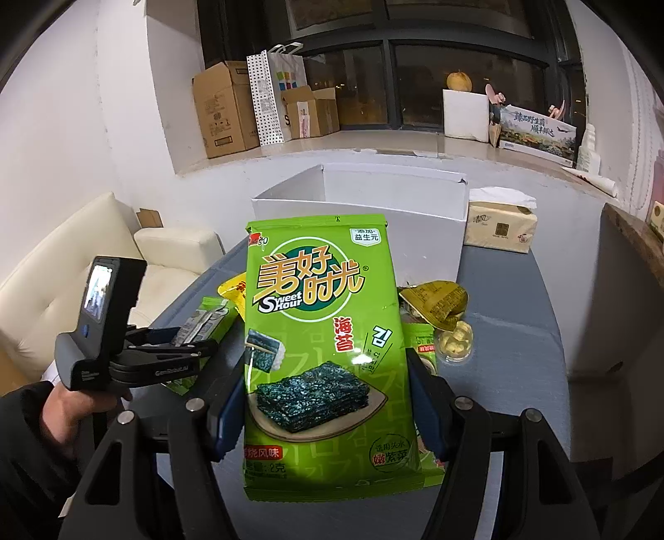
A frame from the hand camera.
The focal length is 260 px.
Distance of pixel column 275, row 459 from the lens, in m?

0.082 meters.

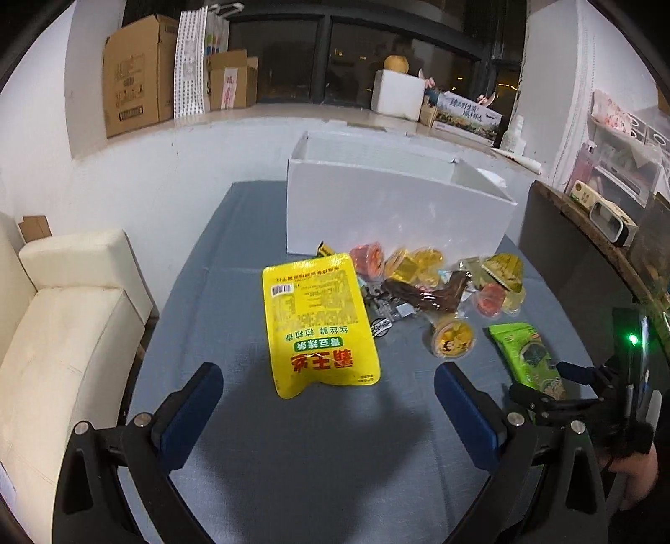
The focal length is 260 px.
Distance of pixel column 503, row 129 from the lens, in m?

0.717 meters.

